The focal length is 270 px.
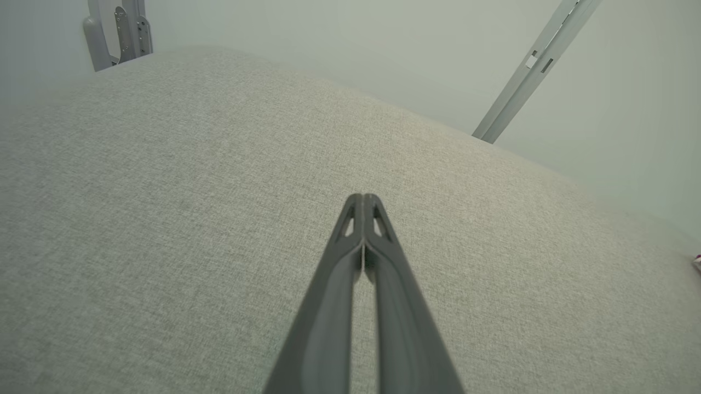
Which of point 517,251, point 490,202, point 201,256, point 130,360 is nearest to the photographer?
point 130,360

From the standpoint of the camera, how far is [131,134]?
216mm

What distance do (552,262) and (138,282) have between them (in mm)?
331

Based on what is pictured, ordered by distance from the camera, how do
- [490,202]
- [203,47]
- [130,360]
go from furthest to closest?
[203,47]
[490,202]
[130,360]

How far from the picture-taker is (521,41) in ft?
1.964

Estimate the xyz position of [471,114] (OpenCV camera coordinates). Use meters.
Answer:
(0.329, -0.202, 0.721)

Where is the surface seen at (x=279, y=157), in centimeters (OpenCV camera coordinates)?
(-6.5, -2.9, 24.3)

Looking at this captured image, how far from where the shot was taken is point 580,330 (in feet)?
0.679

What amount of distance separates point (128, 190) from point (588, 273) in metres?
0.406

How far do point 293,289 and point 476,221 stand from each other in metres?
0.185

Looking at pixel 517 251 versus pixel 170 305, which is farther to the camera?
pixel 517 251

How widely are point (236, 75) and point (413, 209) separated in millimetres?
283

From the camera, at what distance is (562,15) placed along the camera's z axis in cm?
55.4

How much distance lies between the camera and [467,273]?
0.212 m

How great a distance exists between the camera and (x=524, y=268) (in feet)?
0.767

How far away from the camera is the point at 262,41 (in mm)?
697

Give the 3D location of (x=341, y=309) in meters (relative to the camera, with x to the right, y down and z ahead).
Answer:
(-0.002, 0.029, 0.064)

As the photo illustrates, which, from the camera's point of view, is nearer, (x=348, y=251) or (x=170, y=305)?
(x=348, y=251)

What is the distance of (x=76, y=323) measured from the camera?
12.6 cm

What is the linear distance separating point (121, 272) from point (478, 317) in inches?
9.08

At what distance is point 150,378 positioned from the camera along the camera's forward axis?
0.123 metres

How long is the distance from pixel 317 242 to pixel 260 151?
0.103 m

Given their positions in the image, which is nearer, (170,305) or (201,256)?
(170,305)
